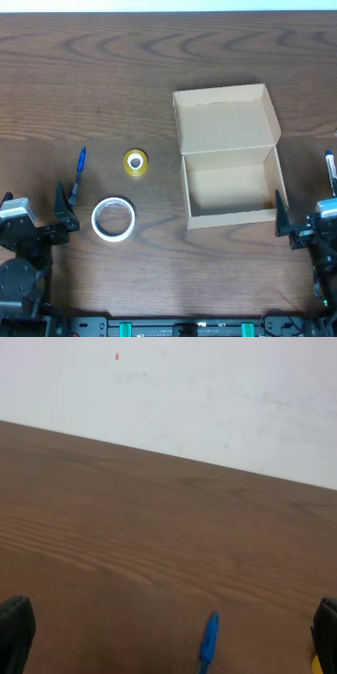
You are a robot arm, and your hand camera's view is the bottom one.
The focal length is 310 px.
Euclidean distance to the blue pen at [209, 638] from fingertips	8 in
